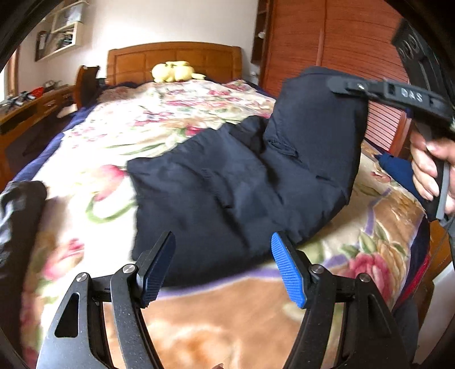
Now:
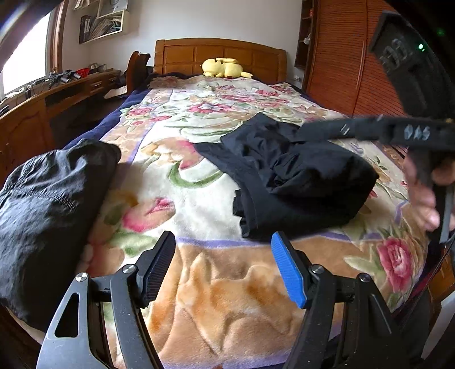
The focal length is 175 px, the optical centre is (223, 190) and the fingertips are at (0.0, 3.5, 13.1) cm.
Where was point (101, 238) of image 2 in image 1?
[31, 285]
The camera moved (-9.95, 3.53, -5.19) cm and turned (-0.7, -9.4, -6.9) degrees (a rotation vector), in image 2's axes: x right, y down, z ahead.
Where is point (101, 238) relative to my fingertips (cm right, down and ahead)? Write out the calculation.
Same point in image 1: (31, 285)
Lens distortion: too large to triangulate
Depth ≈ 19.3 cm
Right of the camera ≈ -16.8 cm
Down from the camera ≈ 6.5 cm
From the fingertips = (right, down, depth) - fingertips = (-16.8, 6.5, 19.3) - (0.0, 3.5, 13.1) = (-16.8, 3.0, 6.2) cm
Would closing now pinch that exact spot? no
